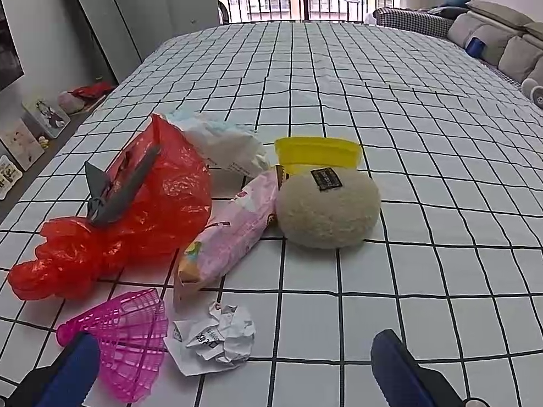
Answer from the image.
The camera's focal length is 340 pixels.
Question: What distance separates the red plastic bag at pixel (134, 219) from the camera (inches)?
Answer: 8.5 in

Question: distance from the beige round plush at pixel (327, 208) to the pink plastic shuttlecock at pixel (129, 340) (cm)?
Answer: 15.1 cm

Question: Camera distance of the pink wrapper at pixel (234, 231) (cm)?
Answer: 22.0 cm

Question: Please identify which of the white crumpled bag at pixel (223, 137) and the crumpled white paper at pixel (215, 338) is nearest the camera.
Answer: The crumpled white paper

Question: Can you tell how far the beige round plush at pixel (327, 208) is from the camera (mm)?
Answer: 209 mm

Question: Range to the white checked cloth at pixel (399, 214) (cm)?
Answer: 24.9 cm

